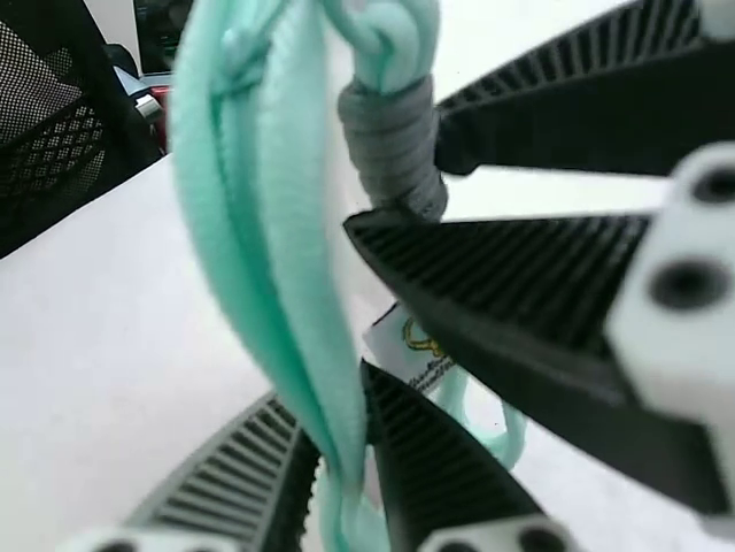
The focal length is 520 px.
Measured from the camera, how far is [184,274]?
1.104 ft

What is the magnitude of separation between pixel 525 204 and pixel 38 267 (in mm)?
336

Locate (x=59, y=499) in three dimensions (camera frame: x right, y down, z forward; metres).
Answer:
(-0.153, 0.110, 0.257)

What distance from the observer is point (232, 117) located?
0.248ft

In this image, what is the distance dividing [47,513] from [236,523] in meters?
0.229

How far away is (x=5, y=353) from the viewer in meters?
0.324

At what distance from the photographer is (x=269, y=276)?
0.080m

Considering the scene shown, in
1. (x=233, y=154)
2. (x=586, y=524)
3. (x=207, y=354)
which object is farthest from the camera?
(x=207, y=354)

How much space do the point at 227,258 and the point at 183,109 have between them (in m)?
0.022

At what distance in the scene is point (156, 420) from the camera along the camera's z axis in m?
0.274

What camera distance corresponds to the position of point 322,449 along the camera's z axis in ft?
0.335

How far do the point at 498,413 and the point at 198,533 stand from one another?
18.8 centimetres

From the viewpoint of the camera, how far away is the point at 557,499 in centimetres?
21.7

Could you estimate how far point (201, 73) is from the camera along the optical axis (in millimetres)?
75

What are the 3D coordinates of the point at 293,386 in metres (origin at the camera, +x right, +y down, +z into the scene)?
(-0.013, 0.019, 0.090)

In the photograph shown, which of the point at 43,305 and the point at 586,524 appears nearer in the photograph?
the point at 586,524

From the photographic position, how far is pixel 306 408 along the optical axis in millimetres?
94

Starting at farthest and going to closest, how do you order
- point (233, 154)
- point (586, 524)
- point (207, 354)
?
point (207, 354) > point (586, 524) > point (233, 154)

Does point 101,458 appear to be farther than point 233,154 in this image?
Yes

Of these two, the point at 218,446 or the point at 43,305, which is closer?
the point at 218,446

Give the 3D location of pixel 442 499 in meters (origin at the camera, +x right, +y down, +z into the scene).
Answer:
(0.013, 0.037, 0.088)

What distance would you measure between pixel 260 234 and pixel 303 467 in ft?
0.163

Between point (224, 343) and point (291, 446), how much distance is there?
0.683 ft
